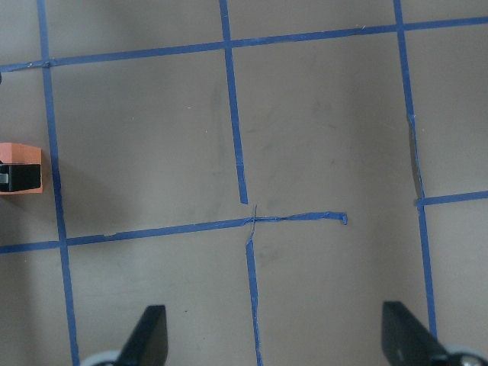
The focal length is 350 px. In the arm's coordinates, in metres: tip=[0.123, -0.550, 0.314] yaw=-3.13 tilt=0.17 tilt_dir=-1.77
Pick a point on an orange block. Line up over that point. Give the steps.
Orange block: at (12, 152)
Going straight down, the gripper lands at: (249, 242)
Error right in the picture ≈ -0.271 m
Error up in the picture ≈ 0.116 m
Picture right, in the arm's axes = (cos(yaw), sin(yaw)) = (cos(-3.13), sin(-3.13)) = (-1.000, -0.012)
Picture up, in the arm's axes = (-sin(yaw), cos(yaw)) = (0.012, -1.000)
Move = error right × picture right + error up × picture up = -0.271 × (-1.000, -0.012) + 0.116 × (0.012, -1.000) = (0.272, -0.113) m
Goal = tip + move = (0.123, -0.550) + (0.272, -0.113) = (0.395, -0.663) m
Distance to move = √(0.272² + (-0.113)²) = 0.295 m
Lined up before the move (within 0.02 m)? 0.295 ≥ 0.02, so no
